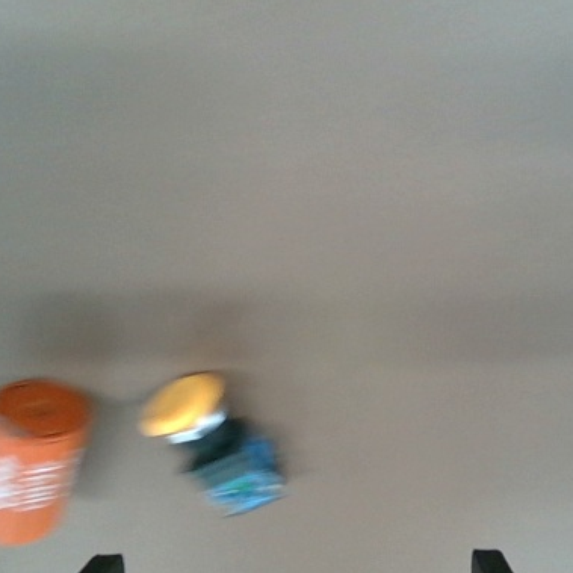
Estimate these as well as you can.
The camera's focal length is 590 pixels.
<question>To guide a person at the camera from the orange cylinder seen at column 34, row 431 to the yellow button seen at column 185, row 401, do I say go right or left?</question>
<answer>Right</answer>
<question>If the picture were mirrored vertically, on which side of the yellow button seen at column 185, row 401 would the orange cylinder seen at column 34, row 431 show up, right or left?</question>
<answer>Left</answer>
